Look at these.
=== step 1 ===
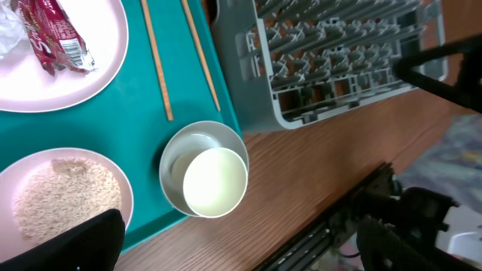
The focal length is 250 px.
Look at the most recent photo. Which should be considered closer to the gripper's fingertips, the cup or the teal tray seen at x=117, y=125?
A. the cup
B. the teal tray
A

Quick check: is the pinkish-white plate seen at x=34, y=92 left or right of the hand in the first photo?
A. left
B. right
A

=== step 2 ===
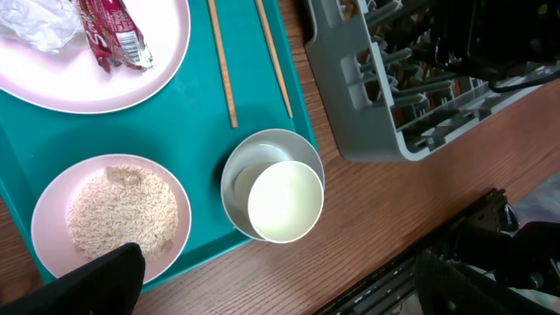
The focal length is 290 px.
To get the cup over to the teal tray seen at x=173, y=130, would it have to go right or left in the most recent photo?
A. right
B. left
B

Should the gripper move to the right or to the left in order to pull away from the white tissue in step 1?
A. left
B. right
B

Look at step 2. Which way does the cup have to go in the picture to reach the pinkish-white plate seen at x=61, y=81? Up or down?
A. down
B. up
B

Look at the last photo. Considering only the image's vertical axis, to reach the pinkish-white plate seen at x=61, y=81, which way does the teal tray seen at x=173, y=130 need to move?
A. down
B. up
B

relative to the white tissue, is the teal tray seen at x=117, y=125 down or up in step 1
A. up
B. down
B

